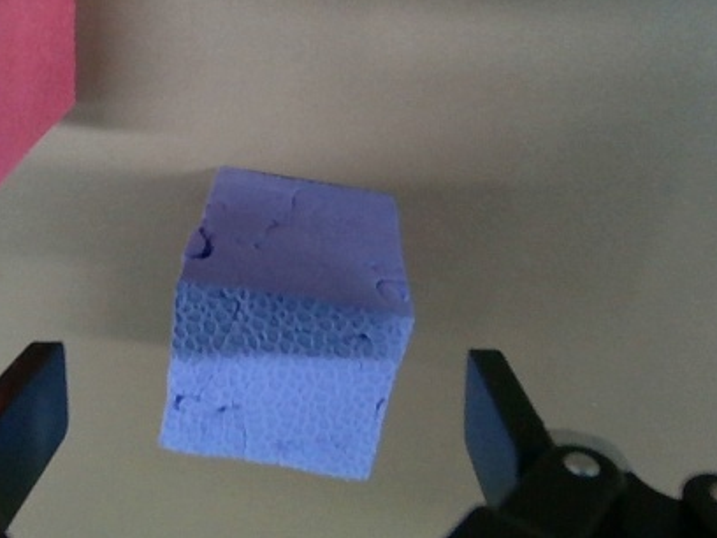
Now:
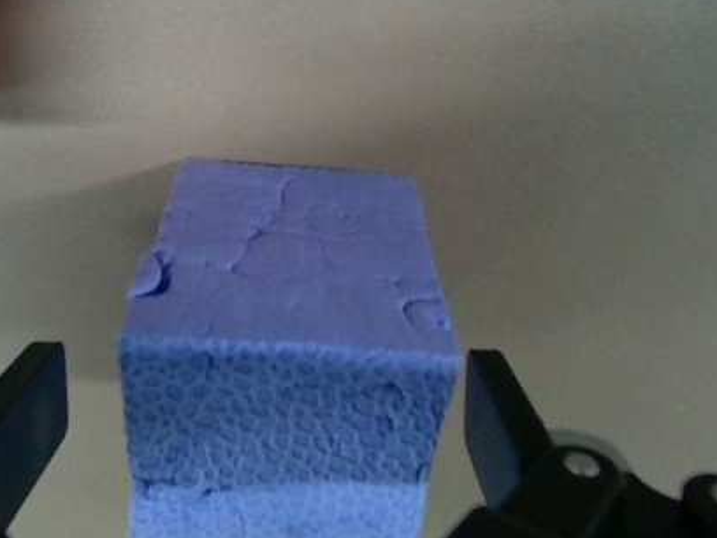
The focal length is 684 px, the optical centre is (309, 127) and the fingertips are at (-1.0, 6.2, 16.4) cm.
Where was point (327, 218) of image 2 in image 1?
[326, 219]
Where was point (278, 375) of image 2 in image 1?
[284, 320]
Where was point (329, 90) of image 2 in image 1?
[335, 124]
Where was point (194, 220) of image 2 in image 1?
[228, 210]
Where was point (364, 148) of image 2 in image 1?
[358, 171]
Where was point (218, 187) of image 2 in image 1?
[246, 189]
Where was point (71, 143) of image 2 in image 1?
[137, 146]
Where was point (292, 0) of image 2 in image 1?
[315, 49]
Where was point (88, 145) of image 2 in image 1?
[149, 148]
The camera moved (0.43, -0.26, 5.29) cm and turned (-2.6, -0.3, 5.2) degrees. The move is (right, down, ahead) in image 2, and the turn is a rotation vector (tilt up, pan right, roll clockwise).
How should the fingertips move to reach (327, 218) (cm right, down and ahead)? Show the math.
In image 1: (326, 219)
Lens distortion: small
Without the rotation = (326, 219) rotated by (2.6, 0.3, -5.2) degrees = (336, 186)
Disparity in y = 186 - 218 = -32 px
Pixels from centre = 186 - 127 = 59 px
Depth = (focal length * move down - pixels from centre * move ahead) / disparity = (684 * (-0.26) - 59 * 5.29) / (-32) = (-177.84 - 312.11) / (-32) = -489.95 / (-32) = 15.3 cm
Right of the camera = (x - centre x) * depth / focal length = (327 - 309) * 15.3 / 684 = 0.4 cm
Down from the camera = (y - centre y) * depth / focal length = (218 - 127) * 15.3 / 684 = 2.0 cm
Offset = (right, down, depth) - fingertips = (0.4, 2.0, 15.3) - (-1.0, 6.2, 16.4) = (1.4, -4.2, -1.1) cm
Between the fingers? no
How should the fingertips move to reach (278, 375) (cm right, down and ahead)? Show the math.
In image 1: (284, 320)
Lens distortion: small
Without the rotation = (284, 320) rotated by (2.6, 0.3, -5.2) degrees = (304, 288)
Disparity in y = 288 - 375 = -87 px
Pixels from centre = 288 - 127 = 161 px
Depth = (focal length * move down - pixels from centre * move ahead) / disparity = (684 * (-0.26) - 161 * 5.29) / (-87) = (-177.84 - 851.69) / (-87) = -1029.53 / (-87) = 11.8 cm
Right of the camera = (x - centre x) * depth / focal length = (278 - 309) * 11.8 / 684 = -0.5 cm
Down from the camera = (y - centre y) * depth / focal length = (375 - 127) * 11.8 / 684 = 4.3 cm
Offset = (right, down, depth) - fingertips = (-0.5, 4.3, 11.8) - (-1.0, 6.2, 16.4) = (0.5, -1.9, -4.6) cm
Between the fingers? no
